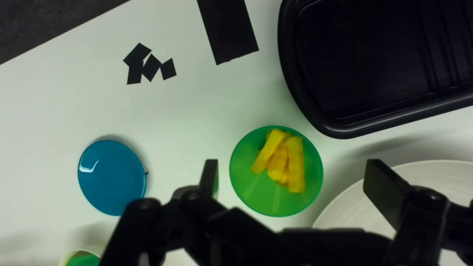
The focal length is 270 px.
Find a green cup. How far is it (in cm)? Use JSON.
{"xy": [249, 184], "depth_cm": 25.0}
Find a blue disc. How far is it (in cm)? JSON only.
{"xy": [110, 177], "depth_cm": 34.4}
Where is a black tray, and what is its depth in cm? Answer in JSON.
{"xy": [370, 74], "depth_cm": 26.8}
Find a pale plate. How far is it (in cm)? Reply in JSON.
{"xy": [436, 177], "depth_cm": 25.3}
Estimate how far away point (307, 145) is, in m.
0.24
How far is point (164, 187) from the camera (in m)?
0.34
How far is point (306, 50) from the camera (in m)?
0.28
